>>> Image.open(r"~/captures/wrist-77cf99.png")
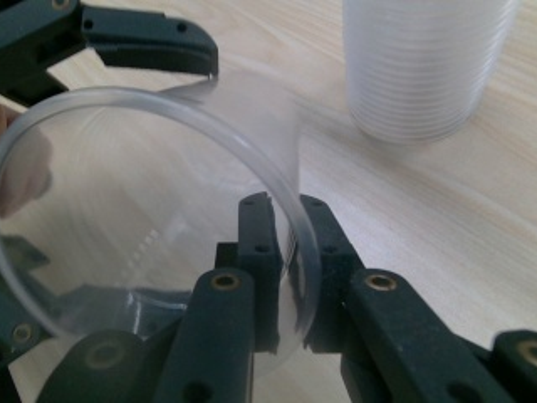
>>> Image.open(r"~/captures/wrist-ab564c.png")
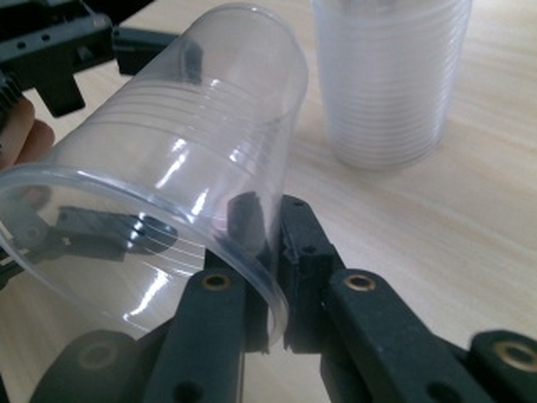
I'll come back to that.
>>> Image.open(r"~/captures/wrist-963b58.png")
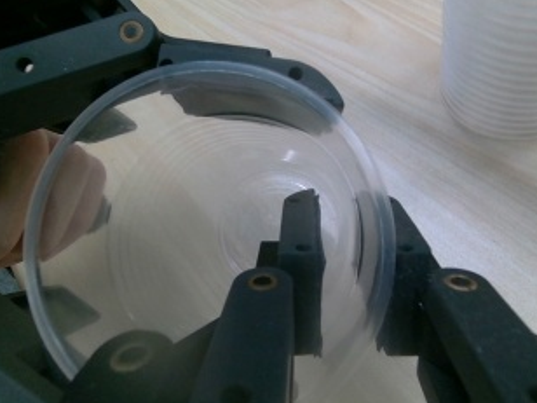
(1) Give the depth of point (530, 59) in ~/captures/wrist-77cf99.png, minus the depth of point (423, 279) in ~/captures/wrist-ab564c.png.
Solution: 2.9 cm
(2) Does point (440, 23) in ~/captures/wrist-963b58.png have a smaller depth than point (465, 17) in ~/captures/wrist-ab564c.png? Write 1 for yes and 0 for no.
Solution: 0
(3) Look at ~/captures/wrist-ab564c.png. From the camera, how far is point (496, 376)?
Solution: About 5.4 cm
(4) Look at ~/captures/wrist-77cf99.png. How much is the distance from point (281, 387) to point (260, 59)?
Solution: About 20.5 cm
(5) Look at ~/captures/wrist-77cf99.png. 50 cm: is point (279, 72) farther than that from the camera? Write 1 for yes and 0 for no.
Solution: 0
